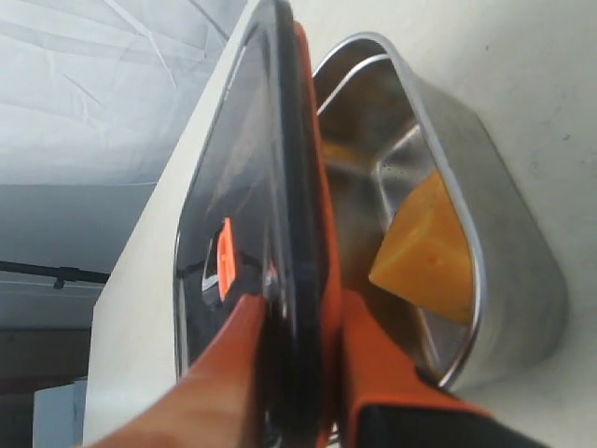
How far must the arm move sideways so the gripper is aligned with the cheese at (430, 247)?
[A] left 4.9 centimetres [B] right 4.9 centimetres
B

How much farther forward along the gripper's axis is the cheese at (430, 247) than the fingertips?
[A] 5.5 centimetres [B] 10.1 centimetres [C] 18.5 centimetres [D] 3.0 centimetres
A

